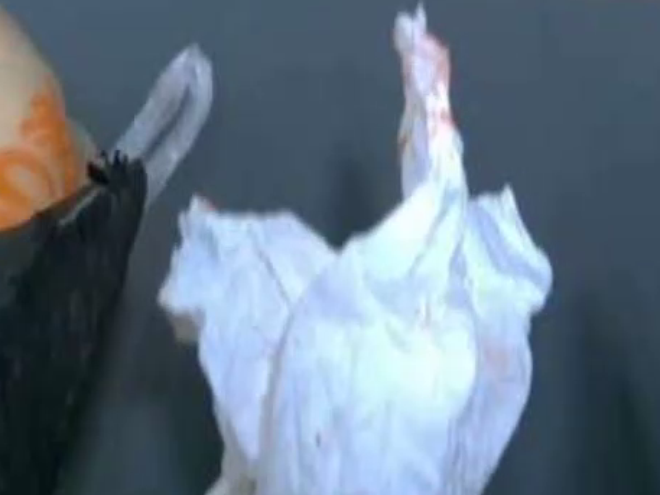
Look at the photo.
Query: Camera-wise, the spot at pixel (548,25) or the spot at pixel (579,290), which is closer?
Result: the spot at pixel (579,290)
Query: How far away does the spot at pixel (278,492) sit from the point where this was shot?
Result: 10 cm
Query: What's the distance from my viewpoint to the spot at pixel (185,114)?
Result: 18 cm
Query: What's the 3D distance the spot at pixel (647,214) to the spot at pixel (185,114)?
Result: 12 cm
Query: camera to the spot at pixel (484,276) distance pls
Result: 13 cm
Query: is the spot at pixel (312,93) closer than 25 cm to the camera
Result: yes
